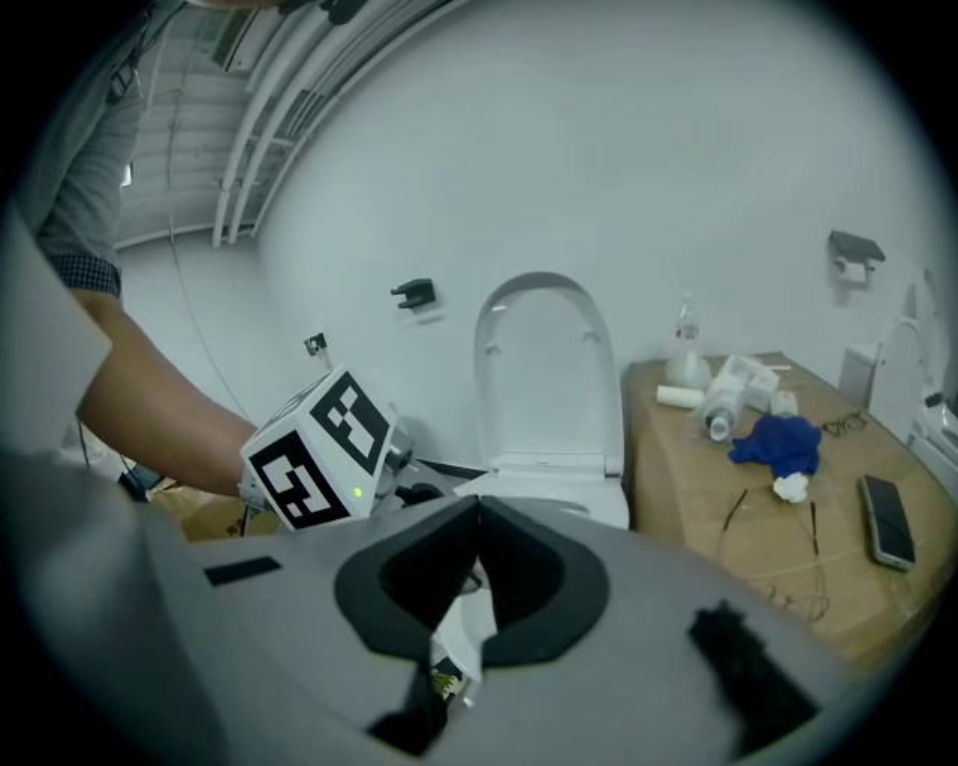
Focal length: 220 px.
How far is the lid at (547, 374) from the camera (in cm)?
57.1
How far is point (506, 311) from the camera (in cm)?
57.3
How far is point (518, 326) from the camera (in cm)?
57.0
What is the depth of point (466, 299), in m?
0.88
